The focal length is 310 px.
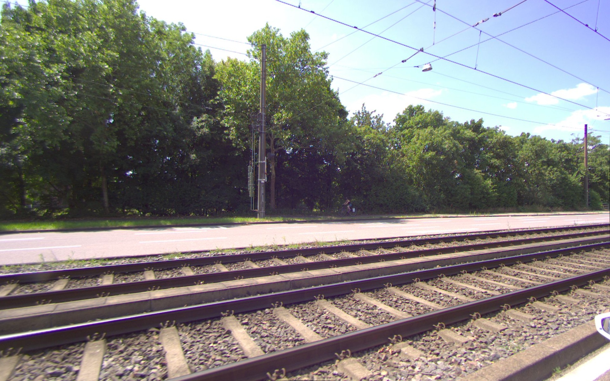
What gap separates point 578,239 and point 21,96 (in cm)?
2464

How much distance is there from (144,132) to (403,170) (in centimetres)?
2699

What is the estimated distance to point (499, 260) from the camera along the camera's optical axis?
6.99 meters

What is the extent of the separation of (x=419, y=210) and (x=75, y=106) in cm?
2824

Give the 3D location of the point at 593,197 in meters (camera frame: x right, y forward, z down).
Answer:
(42.28, 46.27, 0.74)

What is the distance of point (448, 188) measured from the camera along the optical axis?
34.9 meters

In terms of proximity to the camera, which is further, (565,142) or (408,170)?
(565,142)

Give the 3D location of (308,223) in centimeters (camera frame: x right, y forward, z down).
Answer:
(6, 1711, 161)

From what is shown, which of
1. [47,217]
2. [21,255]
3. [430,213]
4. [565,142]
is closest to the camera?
[21,255]

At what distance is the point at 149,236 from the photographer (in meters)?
11.1

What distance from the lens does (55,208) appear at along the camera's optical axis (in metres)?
22.7

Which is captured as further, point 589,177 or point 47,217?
point 589,177

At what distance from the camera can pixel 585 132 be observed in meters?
49.0

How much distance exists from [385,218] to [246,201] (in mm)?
11915

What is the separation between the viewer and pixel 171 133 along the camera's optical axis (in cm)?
2206

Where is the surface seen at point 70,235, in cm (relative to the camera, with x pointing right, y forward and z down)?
(-851, 1123, 148)

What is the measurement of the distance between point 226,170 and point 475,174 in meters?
27.5

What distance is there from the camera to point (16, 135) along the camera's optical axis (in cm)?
1768

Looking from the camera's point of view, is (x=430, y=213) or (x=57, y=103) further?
(x=430, y=213)

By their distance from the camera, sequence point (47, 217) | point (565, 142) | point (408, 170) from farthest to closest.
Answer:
point (565, 142) → point (408, 170) → point (47, 217)

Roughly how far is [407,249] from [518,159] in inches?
1746

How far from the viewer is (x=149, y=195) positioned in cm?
2341

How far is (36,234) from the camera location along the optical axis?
1155 cm
